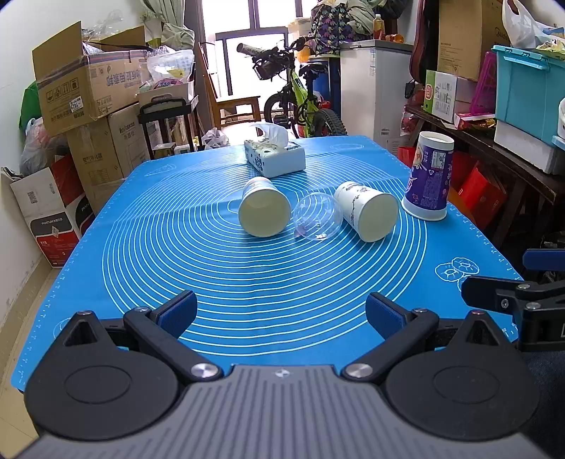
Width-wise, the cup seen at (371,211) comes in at 60 millimeters.
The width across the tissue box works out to 63 millimeters.
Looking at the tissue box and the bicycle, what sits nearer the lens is the tissue box.
